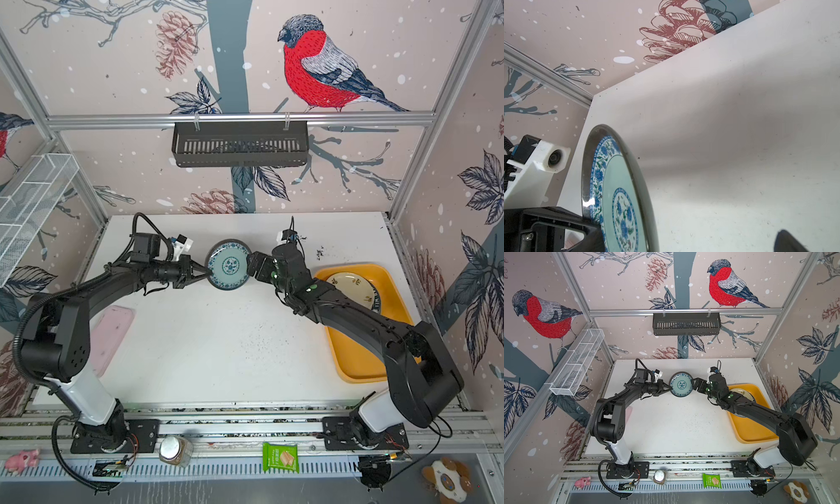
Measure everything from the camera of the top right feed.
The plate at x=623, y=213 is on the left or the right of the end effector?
left
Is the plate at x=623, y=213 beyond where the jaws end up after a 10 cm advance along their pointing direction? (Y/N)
N
